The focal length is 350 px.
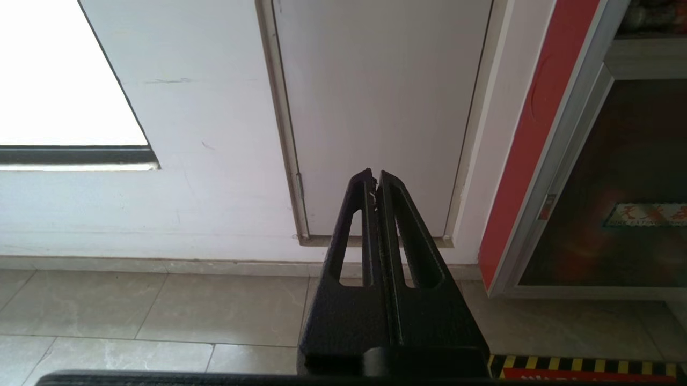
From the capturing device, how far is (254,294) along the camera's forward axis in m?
1.366

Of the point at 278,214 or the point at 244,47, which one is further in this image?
the point at 278,214

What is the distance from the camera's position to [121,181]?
1.177 meters

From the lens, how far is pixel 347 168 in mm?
1114

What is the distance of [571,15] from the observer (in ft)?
2.302

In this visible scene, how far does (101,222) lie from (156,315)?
411 mm

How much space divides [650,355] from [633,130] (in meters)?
0.872

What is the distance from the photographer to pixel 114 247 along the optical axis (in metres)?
1.416

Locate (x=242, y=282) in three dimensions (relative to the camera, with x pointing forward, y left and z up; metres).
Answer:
(1.407, 0.414, -0.347)

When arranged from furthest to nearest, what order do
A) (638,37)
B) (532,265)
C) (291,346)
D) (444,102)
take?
(291,346)
(532,265)
(444,102)
(638,37)

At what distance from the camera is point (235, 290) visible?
1.383m

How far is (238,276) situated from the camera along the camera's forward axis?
1.429m

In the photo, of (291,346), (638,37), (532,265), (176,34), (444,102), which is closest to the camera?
(638,37)

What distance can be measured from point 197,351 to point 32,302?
0.740 metres

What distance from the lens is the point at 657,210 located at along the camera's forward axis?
2.886 ft

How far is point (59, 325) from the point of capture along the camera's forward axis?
1287 mm

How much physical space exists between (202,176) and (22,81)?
0.577 meters

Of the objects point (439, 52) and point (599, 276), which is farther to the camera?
point (599, 276)

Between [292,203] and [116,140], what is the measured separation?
61.8cm

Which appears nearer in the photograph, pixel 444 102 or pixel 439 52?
pixel 439 52

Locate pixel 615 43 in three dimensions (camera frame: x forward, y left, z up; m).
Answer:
(0.635, -0.495, 0.280)

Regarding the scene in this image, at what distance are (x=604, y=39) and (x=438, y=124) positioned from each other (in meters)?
0.427

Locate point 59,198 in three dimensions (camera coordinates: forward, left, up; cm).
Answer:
(125.0, 102.7, -0.8)
